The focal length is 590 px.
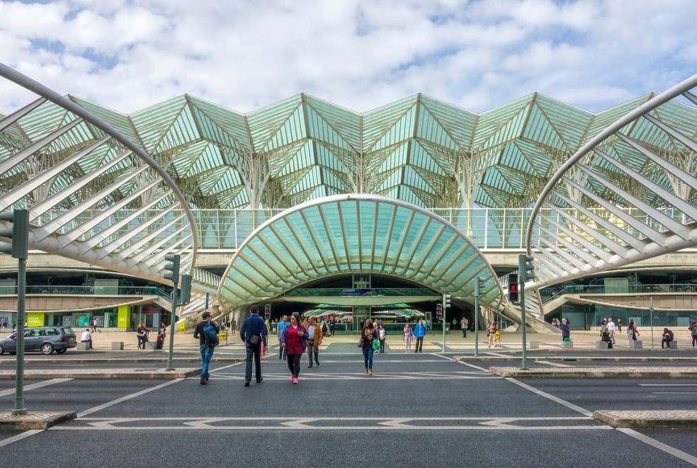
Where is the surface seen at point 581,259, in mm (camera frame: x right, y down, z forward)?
(12972, 1422, 32625)

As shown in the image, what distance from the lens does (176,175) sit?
223 feet

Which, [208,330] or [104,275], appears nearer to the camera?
[208,330]

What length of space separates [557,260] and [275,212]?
103 ft

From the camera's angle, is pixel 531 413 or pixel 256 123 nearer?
pixel 531 413

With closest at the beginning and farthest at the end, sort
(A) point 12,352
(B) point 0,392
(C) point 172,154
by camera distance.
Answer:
(B) point 0,392
(A) point 12,352
(C) point 172,154

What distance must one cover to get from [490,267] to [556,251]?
5726 mm

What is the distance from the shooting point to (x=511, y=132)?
57.9m

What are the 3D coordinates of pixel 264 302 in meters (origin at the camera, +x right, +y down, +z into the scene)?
(-8.02, 6.56, 55.91)

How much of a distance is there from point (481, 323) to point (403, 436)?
49429mm

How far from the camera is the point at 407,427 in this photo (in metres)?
7.99

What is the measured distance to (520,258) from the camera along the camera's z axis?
17.2 meters

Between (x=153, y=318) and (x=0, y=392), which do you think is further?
(x=153, y=318)

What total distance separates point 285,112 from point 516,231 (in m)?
25.7

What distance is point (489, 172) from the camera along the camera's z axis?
77.9 meters

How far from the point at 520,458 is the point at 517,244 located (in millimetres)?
54829

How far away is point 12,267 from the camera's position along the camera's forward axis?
6512cm

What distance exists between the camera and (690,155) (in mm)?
55562

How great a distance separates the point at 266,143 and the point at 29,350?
36050mm

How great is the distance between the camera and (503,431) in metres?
7.73

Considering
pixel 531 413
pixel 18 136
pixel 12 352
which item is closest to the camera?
pixel 531 413

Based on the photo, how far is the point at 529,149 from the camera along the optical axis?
62.9 m

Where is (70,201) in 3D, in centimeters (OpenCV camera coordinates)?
(-3447, -404, 7256)
